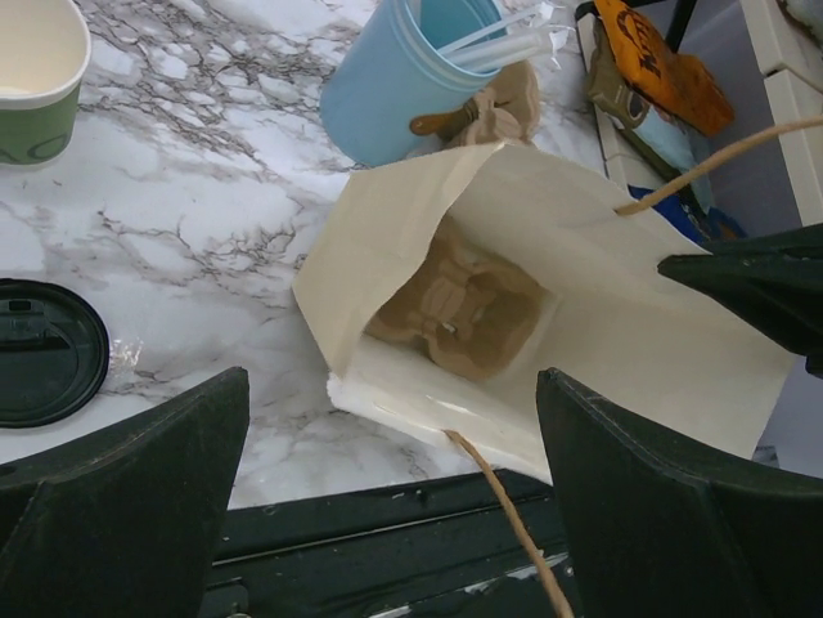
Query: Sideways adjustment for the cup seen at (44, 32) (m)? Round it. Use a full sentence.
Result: In the left-right direction, the cup seen at (44, 32) is displaced from the claw by 0.22 metres left.
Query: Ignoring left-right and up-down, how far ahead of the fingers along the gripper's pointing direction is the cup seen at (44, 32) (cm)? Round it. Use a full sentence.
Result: The forward offset of the cup seen at (44, 32) from the gripper's fingertips along the approach axis is 25 centimetres.
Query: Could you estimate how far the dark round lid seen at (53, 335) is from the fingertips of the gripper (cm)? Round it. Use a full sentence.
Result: The Euclidean distance from the gripper fingertips to the dark round lid seen at (53, 335) is 29 centimetres.
